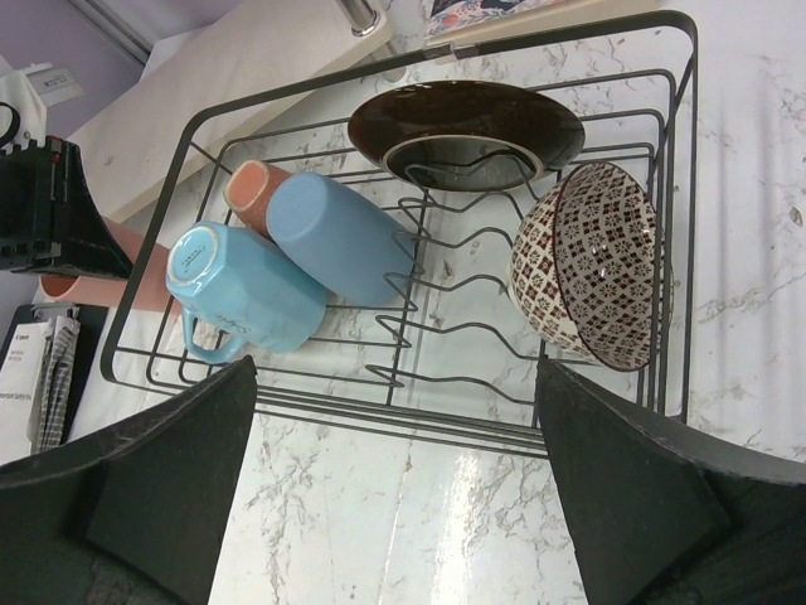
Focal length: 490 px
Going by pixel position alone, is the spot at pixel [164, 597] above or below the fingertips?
below
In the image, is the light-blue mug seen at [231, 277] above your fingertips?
yes
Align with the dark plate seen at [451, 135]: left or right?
right
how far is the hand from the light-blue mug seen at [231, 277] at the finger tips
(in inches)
8.8 inches
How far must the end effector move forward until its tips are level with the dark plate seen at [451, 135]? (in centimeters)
18.5 centimeters
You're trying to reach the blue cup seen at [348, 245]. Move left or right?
left
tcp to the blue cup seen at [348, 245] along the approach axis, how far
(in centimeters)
16.6 centimeters
